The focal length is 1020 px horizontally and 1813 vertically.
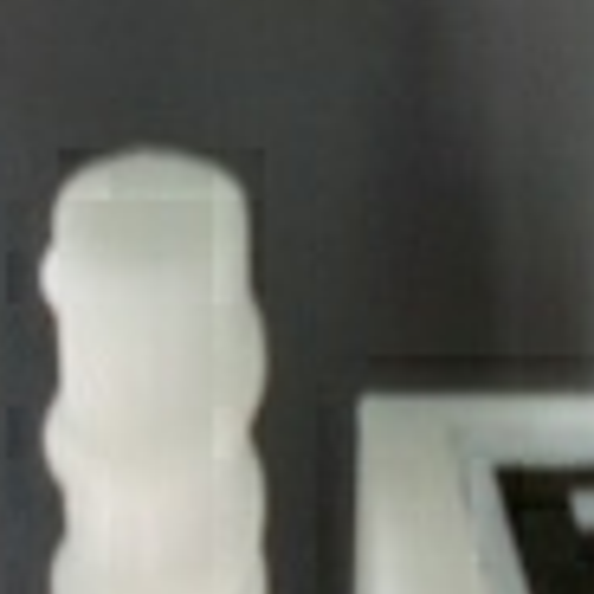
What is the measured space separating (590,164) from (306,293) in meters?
0.037

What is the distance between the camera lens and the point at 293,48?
0.132 metres

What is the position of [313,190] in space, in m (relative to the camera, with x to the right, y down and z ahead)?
(0.002, -0.008, 0.134)

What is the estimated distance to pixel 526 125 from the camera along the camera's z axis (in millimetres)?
135

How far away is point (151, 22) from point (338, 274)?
1.21 inches

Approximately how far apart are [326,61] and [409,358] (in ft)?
0.082

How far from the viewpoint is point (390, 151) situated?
0.439ft

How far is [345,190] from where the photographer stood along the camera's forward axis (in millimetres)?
134

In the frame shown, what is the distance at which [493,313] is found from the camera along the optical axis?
0.138 m

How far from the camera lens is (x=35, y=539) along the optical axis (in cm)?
13.9

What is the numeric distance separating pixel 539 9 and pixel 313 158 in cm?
3.0

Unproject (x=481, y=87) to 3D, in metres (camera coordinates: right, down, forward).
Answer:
(0.023, -0.015, 0.133)

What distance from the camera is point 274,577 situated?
5.56 inches

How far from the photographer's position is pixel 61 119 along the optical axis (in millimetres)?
131

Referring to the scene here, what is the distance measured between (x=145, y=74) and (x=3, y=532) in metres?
0.041

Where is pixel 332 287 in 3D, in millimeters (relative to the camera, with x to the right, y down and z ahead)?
(5, -1, 136)

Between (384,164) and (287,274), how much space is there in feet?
0.049

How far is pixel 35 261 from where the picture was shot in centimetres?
13.3
